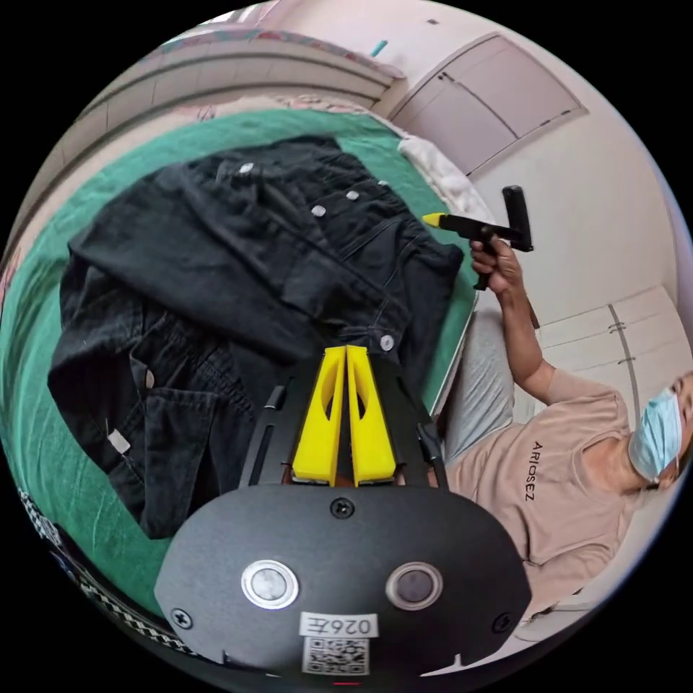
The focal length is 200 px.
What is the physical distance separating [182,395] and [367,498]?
21.6 cm

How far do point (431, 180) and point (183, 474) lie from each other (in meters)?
1.02

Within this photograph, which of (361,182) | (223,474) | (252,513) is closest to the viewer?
(252,513)

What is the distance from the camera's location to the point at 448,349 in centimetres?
40.7

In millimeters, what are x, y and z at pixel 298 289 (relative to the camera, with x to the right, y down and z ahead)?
(-64, -80, 249)

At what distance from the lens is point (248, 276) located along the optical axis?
0.763ft

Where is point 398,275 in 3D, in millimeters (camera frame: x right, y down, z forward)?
(91, -138, 345)

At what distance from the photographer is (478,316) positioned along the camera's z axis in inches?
18.90

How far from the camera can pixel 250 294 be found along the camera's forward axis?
229 mm

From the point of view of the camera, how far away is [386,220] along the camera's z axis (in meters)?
0.38

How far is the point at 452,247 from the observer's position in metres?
0.43

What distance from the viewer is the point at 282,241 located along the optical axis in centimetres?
25.6

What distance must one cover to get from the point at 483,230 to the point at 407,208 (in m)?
0.23

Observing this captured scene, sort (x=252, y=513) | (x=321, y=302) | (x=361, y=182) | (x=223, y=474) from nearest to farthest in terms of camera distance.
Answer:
(x=252, y=513)
(x=223, y=474)
(x=321, y=302)
(x=361, y=182)

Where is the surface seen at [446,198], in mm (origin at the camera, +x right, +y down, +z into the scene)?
(373, -585, 587)

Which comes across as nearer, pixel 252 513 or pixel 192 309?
pixel 252 513

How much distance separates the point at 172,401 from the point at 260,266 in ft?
0.64

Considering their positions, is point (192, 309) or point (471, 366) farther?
point (471, 366)

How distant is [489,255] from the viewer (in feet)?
0.96

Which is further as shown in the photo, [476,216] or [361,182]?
[476,216]

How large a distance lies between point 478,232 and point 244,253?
1.219ft

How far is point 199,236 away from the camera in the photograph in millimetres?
211

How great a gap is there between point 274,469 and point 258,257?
26.4 cm
